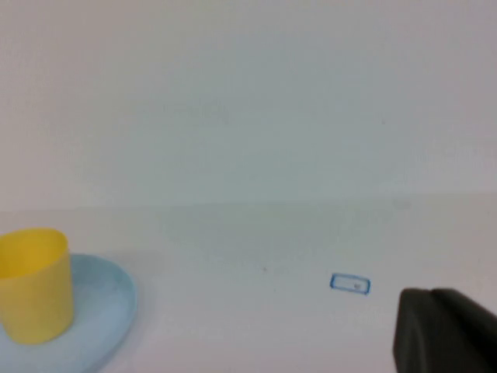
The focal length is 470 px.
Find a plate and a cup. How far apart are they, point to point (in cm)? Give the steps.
Plate: pixel (105, 307), depth ≈ 42.4 cm
Cup: pixel (33, 285), depth ≈ 35.8 cm
Offset across the image ≈ 4.8 cm
Depth offset = 42.4 − 35.8 = 6.6 cm
Total distance = √(offset across the image² + depth offset²) = √(4.8² + 6.6²) = 8.2 cm
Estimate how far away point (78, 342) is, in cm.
38.9
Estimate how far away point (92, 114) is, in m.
0.565
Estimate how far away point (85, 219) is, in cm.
55.0
